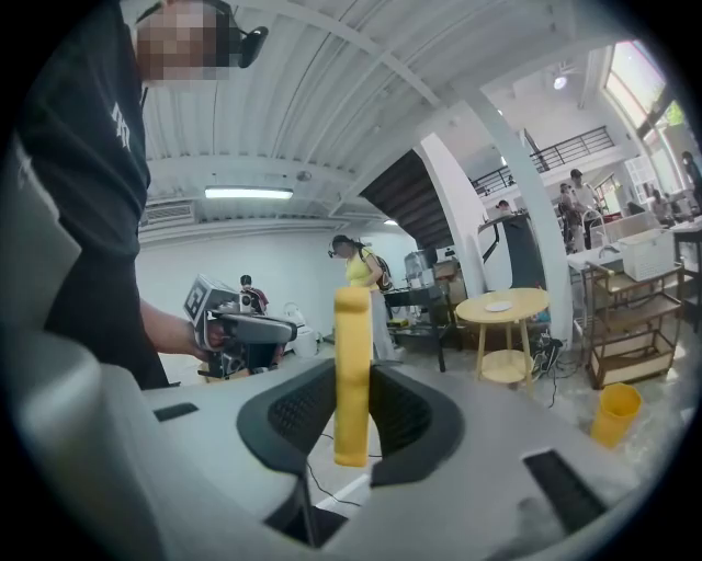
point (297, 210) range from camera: 333cm.
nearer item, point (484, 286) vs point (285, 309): Point (484, 286).
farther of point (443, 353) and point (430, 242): Point (430, 242).
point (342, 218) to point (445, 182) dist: 244cm.
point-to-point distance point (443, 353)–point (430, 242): 278cm.
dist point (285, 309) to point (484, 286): 330cm.
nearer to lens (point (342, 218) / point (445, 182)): Point (445, 182).
